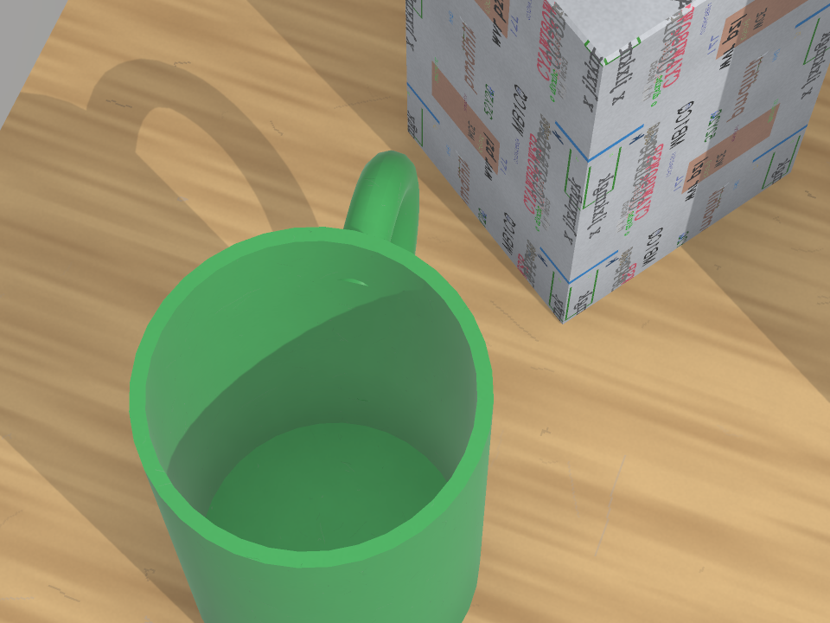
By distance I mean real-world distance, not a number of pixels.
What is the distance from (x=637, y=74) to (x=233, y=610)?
0.132 m

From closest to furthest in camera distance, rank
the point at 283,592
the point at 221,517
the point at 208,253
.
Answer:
the point at 283,592
the point at 221,517
the point at 208,253

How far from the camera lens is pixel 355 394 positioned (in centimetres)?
46.3

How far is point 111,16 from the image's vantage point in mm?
530

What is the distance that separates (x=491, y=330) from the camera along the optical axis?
49.5cm

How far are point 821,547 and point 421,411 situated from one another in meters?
0.100

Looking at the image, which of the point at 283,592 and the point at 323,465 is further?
the point at 323,465

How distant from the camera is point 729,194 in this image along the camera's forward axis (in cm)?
49.3

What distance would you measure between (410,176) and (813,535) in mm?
133

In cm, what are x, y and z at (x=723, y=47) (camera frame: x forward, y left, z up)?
(41.2, -6.2, 5.3)

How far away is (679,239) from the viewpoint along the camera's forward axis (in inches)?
19.57

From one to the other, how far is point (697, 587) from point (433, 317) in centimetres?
11.2

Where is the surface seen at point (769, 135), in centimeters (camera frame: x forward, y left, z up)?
(47.6, -8.2, 4.1)

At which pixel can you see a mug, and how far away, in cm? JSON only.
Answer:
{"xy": [321, 421], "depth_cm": 48.0}

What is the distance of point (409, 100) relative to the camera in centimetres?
49.9

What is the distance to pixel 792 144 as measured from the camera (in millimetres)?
492

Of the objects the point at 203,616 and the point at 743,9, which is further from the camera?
the point at 203,616

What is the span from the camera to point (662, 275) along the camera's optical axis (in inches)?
19.69
